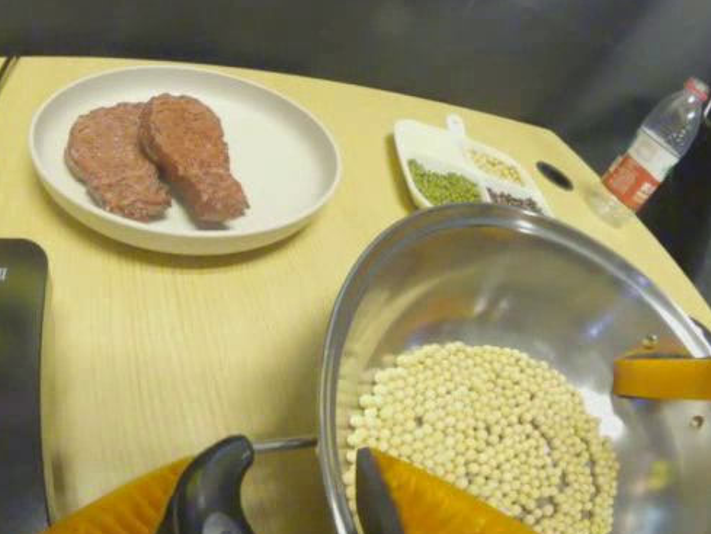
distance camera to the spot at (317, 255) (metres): 0.298
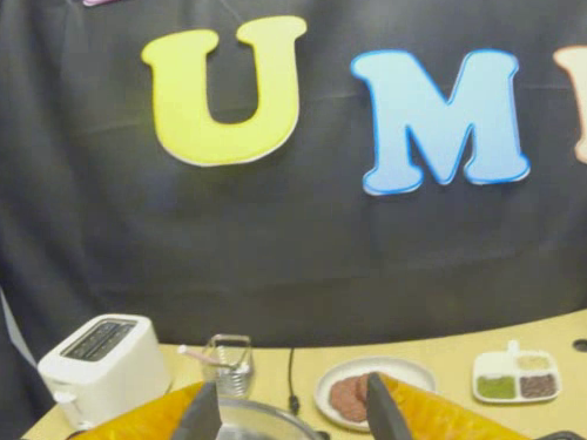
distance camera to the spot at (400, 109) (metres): 0.695
